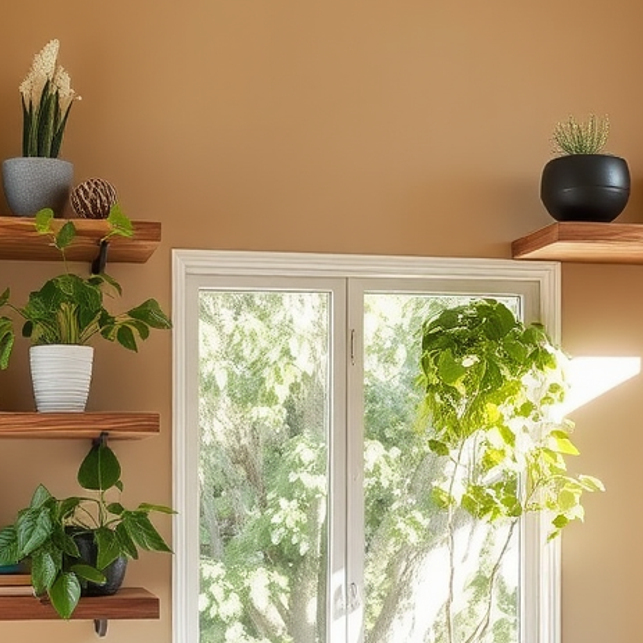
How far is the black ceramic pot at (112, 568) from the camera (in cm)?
344.3
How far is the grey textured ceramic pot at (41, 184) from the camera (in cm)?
338.9
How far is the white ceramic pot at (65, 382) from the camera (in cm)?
340.8
